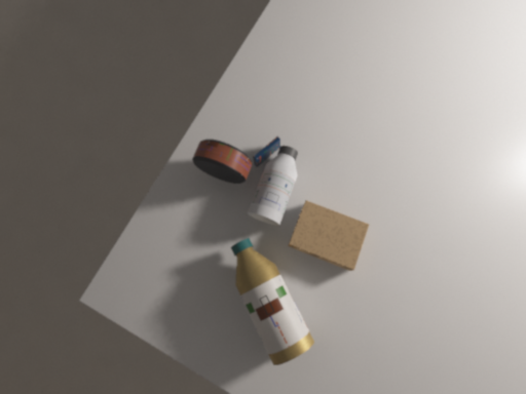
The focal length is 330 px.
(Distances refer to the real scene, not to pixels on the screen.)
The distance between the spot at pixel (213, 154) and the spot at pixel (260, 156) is 8 cm.
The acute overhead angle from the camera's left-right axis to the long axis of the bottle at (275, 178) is 70 degrees.
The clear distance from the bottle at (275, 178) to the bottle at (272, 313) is 3 cm.
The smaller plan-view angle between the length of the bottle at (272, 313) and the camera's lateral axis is 63 degrees.
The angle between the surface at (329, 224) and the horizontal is 0 degrees.
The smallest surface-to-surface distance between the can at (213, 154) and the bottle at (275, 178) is 2 cm.
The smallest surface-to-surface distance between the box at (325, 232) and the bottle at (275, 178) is 2 cm.
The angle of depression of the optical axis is 76 degrees.
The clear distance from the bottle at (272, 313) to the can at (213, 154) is 8 cm.
